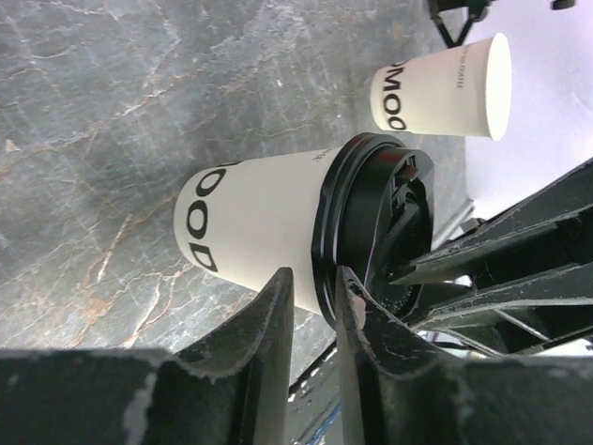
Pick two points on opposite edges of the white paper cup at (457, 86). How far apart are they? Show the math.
True span: about 12.2 cm
Edges: (372, 86), (510, 86)
Apparent span = 510 - 372 = 138 px
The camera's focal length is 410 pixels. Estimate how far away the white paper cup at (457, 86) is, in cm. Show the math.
Distance from the camera = focal length * true span / apparent span = 410 * 12.2 / 138 = 36.2 cm
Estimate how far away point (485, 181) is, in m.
0.713
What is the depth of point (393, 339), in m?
0.083
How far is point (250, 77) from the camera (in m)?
0.256
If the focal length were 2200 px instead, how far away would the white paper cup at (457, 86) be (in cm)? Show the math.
Distance from the camera = focal length * true span / apparent span = 2200 * 12.2 / 138 = 194.5 cm
